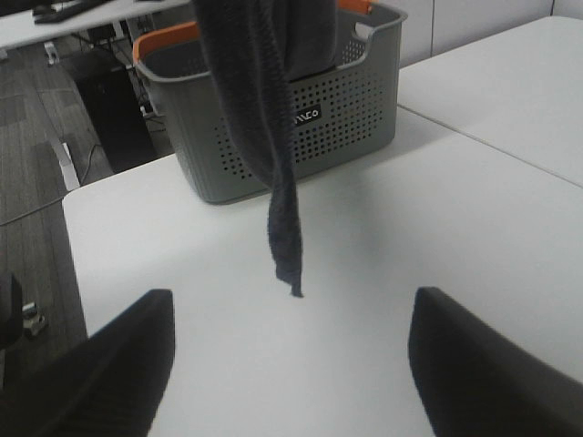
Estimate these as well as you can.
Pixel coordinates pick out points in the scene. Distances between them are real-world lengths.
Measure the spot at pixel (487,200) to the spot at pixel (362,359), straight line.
266 mm
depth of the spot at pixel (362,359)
410 mm
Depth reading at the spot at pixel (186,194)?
663 mm
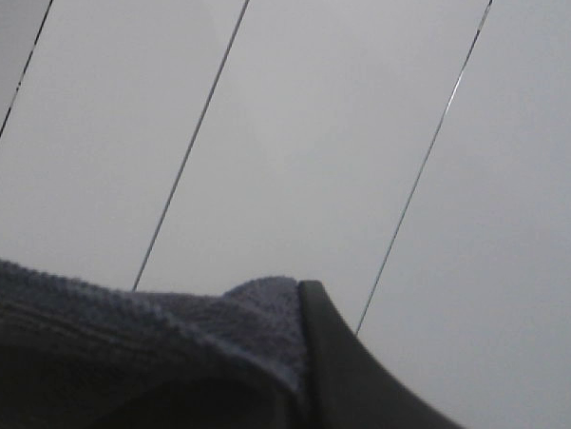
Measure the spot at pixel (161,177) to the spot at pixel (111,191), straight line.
86 mm
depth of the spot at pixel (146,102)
752 mm
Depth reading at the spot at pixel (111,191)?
768 mm
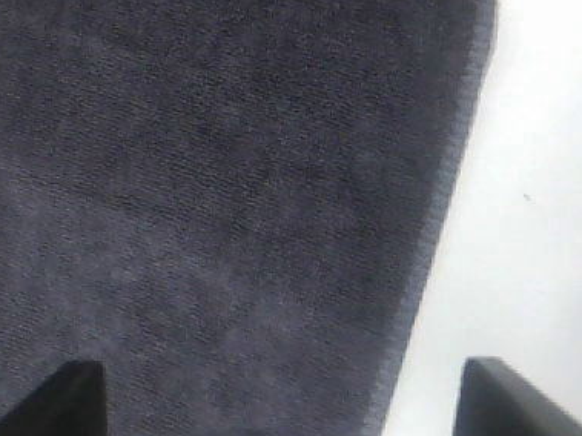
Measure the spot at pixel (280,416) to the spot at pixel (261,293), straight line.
36 mm
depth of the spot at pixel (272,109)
222 mm
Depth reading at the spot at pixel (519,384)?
109 mm
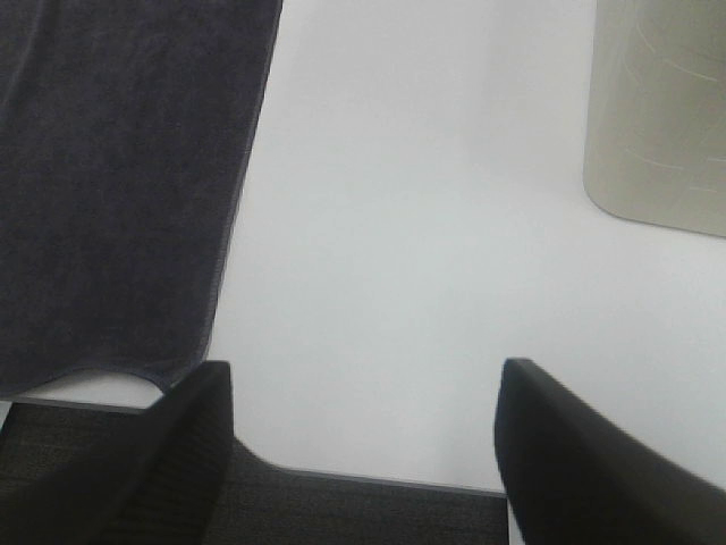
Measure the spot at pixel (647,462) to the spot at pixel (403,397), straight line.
260 mm
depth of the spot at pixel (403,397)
333 mm
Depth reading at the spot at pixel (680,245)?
376 mm
